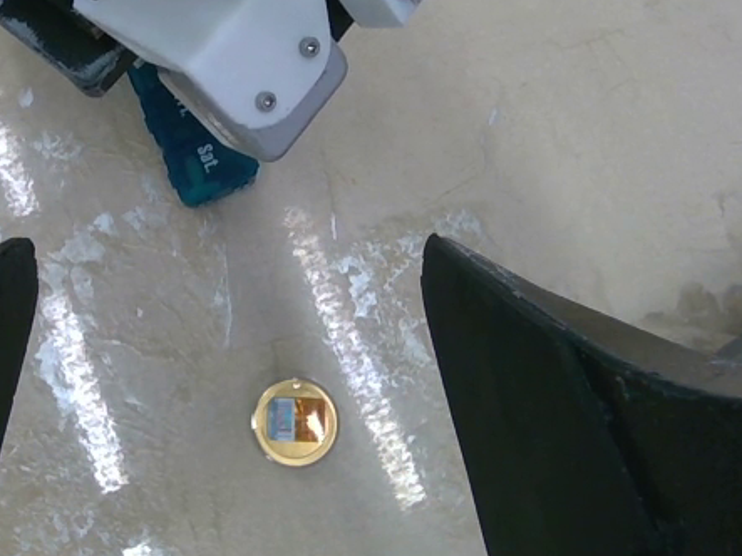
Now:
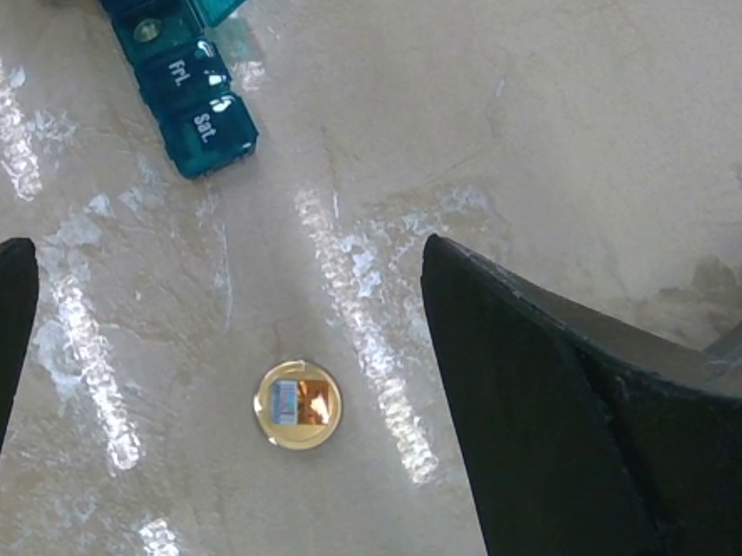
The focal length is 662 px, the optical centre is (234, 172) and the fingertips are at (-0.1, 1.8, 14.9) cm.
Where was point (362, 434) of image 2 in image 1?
[357, 452]
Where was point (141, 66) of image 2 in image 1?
[147, 96]
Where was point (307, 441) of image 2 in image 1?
[303, 458]
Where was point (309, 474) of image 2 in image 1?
[304, 491]
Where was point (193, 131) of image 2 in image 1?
[196, 161]
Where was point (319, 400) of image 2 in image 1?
[315, 418]
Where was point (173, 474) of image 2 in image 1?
[171, 490]
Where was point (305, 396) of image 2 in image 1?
[302, 413]
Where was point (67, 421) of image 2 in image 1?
[68, 435]
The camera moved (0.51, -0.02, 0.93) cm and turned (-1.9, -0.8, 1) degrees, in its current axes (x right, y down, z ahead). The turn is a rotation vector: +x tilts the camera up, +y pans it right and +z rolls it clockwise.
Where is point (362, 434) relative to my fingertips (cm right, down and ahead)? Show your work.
Same point in image 1: (357, 452)
Lens distortion: small
Without the rotation = (357, 452) rotated by (1.9, 0.8, -1) degrees = (370, 425)
Parallax in y = 425 - 434 = -9 px, too small to triangulate
Estimated depth ≈ 29.2 cm
Right of the camera = (x - centre x) * depth / focal length = (362 - 234) * 29.2 / 662 = 5.6 cm
Down from the camera = (y - centre y) * depth / focal length = (434 - 172) * 29.2 / 662 = 11.6 cm
From the fingertips = (right, down, depth) - fingertips = (5.6, 11.6, 29.2) - (-0.1, 1.8, 14.9) = (5.7, 9.8, 14.3) cm
Between the fingers? no
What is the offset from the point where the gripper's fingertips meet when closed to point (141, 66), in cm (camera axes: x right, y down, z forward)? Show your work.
Same point in image 1: (147, 96)
Lens distortion: small
Without the rotation = (147, 96) rotated by (1.9, 0.8, -1) degrees = (155, 75)
Parallax in x = 155 - 141 = 14 px
Pixels from centre = 155 - 234 = -79 px
Depth = (focal length * move right - pixels from centre * move ahead) / parallax = (662 * 0.51 - (-79) * 0.93) / 14 = (337.62 - (-73.47)) / 14 = 411.09 / 14 = 29.4 cm
Right of the camera = (x - centre x) * depth / focal length = (141 - 234) * 29.4 / 662 = -4.1 cm
Down from the camera = (y - centre y) * depth / focal length = (66 - 172) * 29.4 / 662 = -4.7 cm
From the fingertips = (right, down, depth) - fingertips = (-4.1, -4.7, 29.4) - (-0.1, 1.8, 14.9) = (-4.0, -6.5, 14.5) cm
Between the fingers? no
